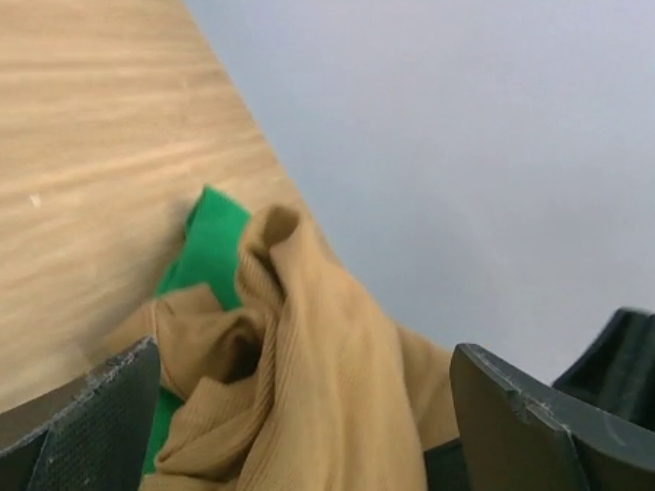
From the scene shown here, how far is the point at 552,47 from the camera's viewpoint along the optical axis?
347 mm

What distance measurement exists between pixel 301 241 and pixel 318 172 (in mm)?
227

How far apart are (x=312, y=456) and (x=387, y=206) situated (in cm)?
26.4

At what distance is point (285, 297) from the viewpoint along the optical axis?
0.198 metres

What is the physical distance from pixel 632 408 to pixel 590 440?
12.7cm

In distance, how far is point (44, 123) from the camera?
0.856 feet

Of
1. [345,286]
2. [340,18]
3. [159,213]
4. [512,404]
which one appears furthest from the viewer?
[340,18]

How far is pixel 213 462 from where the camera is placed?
167mm

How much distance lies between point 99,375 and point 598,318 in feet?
1.132

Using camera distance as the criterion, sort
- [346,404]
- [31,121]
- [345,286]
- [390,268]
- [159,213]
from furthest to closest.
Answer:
[390,268] → [159,213] → [31,121] → [345,286] → [346,404]

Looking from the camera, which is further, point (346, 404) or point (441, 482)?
point (441, 482)

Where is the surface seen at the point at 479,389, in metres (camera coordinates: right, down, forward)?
(0.033, 0.032, 0.123)

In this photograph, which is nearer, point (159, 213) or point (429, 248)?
point (159, 213)

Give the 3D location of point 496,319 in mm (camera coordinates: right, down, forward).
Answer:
(121, 53, 407)

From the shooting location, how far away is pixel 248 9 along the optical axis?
0.430 m

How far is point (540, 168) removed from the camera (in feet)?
1.206

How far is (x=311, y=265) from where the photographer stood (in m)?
0.210

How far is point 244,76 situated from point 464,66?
167mm

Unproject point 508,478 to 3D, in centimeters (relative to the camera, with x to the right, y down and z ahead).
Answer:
(3.4, 4.4, 10.5)

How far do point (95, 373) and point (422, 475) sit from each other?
154 mm

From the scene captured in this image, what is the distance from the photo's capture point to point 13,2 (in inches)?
11.07

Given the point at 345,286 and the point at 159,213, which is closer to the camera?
the point at 345,286

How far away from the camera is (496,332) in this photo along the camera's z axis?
40.9 centimetres
